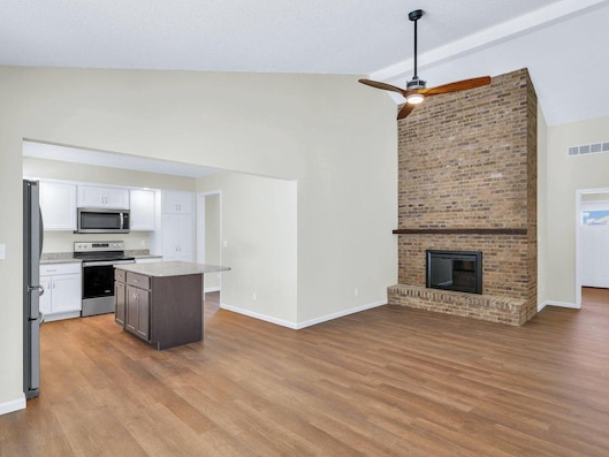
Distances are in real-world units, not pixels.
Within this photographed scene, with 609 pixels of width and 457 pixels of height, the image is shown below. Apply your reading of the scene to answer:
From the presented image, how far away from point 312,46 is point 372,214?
317cm

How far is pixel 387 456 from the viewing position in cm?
208

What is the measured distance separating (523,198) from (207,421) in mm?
5082

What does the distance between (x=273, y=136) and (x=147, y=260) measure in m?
3.62

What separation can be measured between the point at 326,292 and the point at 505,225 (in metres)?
2.96

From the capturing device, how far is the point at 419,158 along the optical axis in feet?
21.1

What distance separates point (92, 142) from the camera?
2974 millimetres

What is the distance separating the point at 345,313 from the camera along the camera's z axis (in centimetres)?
553

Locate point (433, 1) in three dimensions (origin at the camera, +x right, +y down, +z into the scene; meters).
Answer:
(1.12, -1.96, 3.06)

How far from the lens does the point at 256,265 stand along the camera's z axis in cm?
547

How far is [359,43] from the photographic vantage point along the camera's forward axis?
12.1 ft

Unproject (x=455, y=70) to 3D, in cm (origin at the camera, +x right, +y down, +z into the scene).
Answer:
(233, -242, 541)

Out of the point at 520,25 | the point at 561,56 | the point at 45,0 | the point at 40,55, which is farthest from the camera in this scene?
the point at 561,56

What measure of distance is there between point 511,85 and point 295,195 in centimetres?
369

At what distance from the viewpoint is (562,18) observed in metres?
3.46

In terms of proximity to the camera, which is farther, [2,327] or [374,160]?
[374,160]

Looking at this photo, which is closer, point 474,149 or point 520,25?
point 520,25

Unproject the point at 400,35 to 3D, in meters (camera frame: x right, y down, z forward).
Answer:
(0.98, -1.98, 3.63)

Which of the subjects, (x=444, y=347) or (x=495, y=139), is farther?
(x=495, y=139)

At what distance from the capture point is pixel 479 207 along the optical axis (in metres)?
5.66

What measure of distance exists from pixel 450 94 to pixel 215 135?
13.9 feet

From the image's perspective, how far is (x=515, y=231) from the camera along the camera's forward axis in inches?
204

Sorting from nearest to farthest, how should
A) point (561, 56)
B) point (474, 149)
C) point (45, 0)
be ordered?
1. point (45, 0)
2. point (561, 56)
3. point (474, 149)
